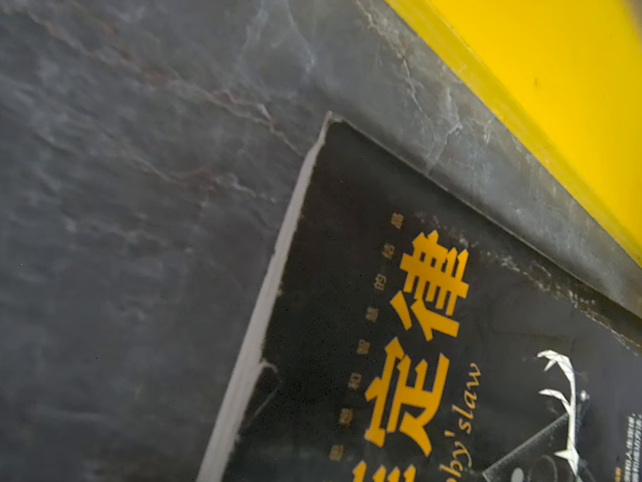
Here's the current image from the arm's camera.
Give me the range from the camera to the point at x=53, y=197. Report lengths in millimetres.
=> 93mm
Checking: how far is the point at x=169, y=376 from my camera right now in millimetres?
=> 102mm
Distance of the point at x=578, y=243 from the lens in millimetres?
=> 211mm
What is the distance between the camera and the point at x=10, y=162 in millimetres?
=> 90mm
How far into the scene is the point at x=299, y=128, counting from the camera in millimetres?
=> 122mm
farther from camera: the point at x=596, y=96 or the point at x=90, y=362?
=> the point at x=596, y=96
